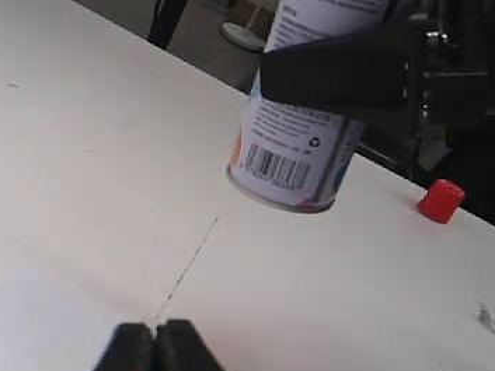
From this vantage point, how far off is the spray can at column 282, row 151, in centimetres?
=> 28.2 cm
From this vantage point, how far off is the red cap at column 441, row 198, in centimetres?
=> 71.5 cm
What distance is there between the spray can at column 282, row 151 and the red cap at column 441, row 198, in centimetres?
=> 49.8 cm
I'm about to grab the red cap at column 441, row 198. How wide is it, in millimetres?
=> 35 mm
